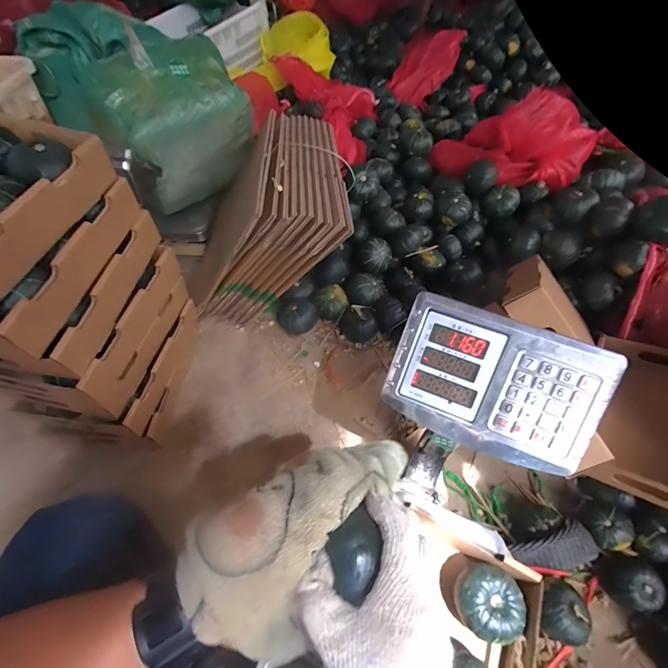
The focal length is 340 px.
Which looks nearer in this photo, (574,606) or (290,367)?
(574,606)

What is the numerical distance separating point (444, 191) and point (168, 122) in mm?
740

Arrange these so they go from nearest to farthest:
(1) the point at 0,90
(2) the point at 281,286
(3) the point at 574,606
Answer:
(3) the point at 574,606 → (2) the point at 281,286 → (1) the point at 0,90

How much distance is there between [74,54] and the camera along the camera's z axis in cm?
119.2

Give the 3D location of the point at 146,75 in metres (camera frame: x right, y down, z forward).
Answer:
(-0.443, -0.611, 0.797)

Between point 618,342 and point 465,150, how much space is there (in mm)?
746

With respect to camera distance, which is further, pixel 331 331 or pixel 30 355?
pixel 331 331

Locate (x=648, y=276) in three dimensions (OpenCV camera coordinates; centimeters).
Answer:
(65.6, -12.0, 70.5)

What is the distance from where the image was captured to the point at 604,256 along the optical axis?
2.592 feet

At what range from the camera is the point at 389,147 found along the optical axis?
1.16m

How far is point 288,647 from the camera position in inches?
10.66

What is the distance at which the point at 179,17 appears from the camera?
1658 millimetres

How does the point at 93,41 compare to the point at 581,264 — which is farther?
the point at 93,41

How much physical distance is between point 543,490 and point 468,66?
1635 mm

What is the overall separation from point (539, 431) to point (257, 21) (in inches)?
80.43

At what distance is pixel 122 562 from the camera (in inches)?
11.67

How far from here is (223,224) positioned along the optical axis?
0.94 m

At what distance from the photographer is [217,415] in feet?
2.42

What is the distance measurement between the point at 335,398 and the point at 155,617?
56.3 cm

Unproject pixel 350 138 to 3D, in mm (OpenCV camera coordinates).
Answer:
(60, -689, 1193)

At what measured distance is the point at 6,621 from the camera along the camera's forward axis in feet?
0.79

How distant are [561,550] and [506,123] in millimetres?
1025

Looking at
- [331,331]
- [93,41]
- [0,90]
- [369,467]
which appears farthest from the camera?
[93,41]
